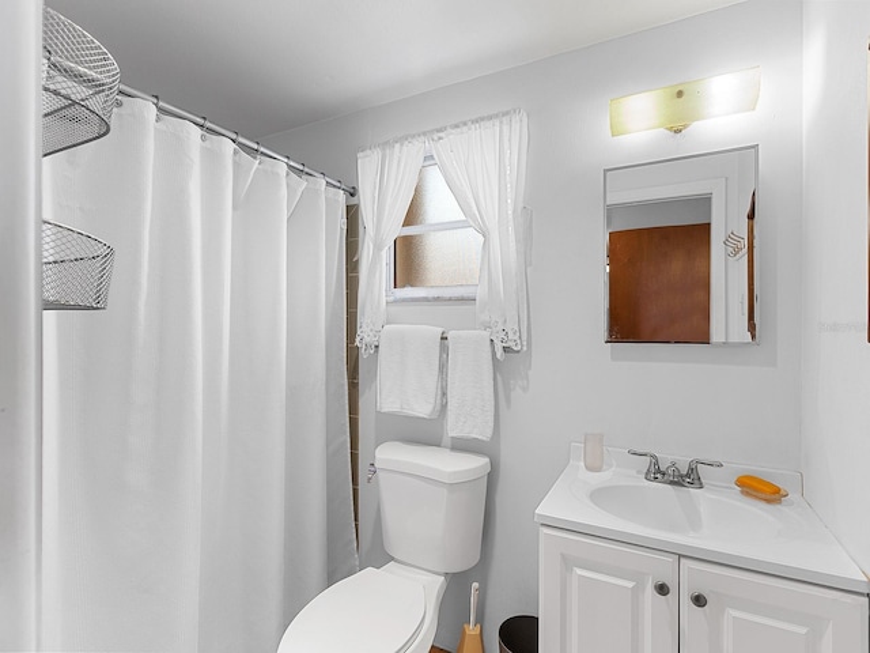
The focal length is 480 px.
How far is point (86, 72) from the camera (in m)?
0.88
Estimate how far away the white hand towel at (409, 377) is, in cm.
197.9
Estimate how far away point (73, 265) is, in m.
0.92
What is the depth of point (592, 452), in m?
1.64
